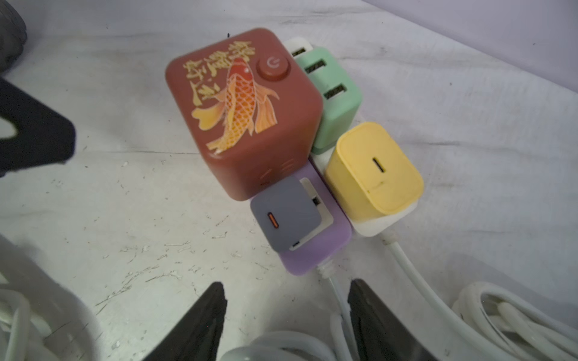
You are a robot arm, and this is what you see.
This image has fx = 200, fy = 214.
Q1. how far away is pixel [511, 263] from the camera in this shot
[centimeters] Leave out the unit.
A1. 15.2

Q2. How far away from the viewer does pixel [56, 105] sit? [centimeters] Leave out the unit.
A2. 19.5

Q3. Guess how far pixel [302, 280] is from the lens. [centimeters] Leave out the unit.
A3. 14.9

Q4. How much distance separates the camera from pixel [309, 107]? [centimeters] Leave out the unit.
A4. 8.7

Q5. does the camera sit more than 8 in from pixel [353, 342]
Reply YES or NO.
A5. NO

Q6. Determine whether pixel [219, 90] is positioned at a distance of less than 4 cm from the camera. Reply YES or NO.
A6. NO

